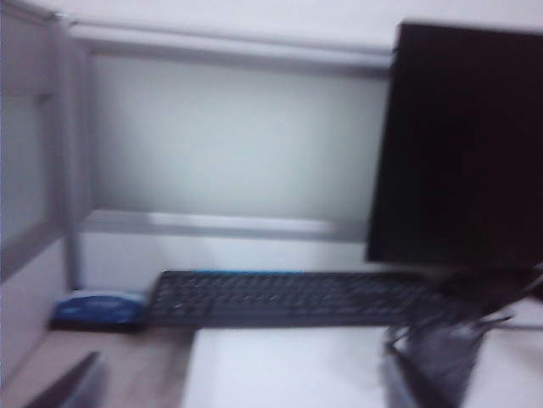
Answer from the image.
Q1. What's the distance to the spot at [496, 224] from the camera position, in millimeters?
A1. It's roughly 555 mm from the lens.

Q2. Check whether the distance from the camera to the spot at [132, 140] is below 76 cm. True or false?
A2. true

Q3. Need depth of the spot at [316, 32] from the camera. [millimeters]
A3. About 589 mm.

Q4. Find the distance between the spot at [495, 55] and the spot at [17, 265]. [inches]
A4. About 25.5 in, straight-line.

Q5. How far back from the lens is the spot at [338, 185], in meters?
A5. It's about 0.648 m away.

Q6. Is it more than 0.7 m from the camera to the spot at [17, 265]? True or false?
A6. false

